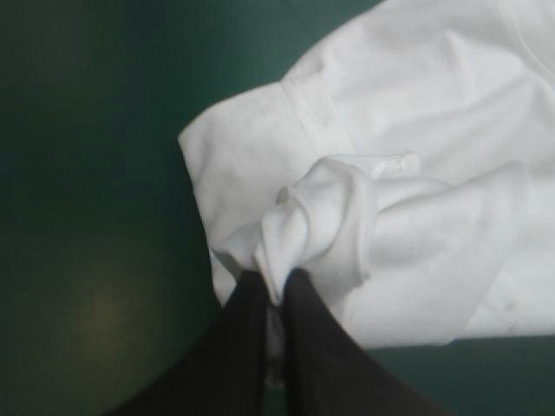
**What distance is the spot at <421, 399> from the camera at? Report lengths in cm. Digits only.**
6.3

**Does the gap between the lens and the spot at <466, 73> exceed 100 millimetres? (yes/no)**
Yes

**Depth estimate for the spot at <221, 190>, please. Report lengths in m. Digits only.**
0.231

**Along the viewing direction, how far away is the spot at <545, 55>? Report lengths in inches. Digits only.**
9.8

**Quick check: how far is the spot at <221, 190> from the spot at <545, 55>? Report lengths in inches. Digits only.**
7.9

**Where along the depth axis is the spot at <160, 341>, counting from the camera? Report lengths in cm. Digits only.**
24.2

